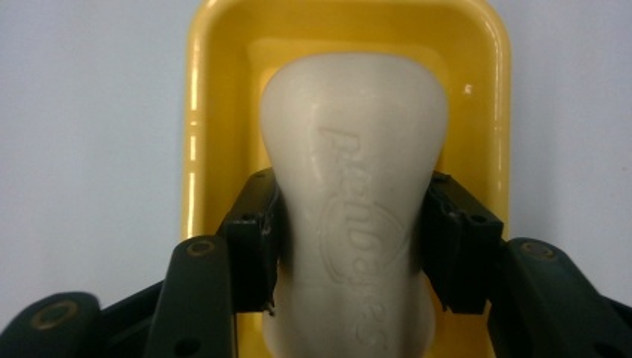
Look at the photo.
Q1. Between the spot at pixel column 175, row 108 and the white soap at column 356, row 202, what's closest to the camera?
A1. the white soap at column 356, row 202

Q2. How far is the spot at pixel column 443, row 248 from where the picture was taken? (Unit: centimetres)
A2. It's about 7.4 cm away.

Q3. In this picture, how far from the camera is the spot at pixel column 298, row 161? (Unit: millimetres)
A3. Somewhere near 72 mm.

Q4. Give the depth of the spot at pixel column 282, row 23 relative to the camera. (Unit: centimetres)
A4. It's roughly 10.1 cm from the lens.

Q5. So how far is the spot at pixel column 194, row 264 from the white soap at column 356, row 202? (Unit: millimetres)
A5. Around 35 mm.

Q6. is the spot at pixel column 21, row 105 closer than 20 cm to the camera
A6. Yes.

